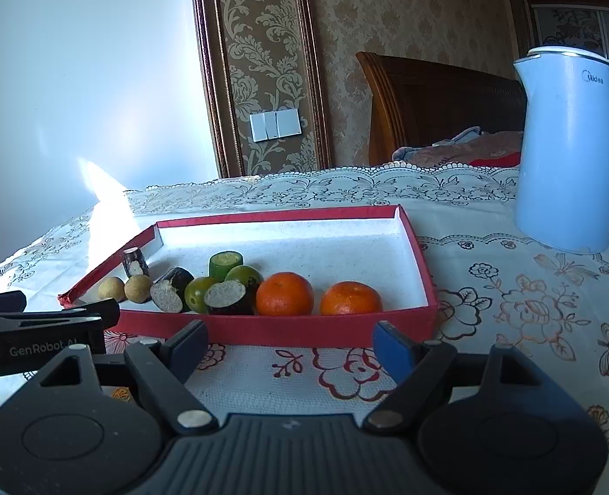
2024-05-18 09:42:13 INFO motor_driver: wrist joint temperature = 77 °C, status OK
1. I want to know how far the shallow red tray at (299, 332) is from the camera. In cm, please. Leave out the unit.
21.2
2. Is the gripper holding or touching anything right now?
No, it appears to be empty.
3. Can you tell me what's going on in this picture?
A black robot gripper faces a shallow red-edged box of fruit and cut vegetable pieces on a floral tablecloth, with a light blue pitcher-like kettle to the right.
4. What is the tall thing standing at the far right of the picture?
It's a light blue kettle or jug with a spout and a white lid.
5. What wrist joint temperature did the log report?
77 °C
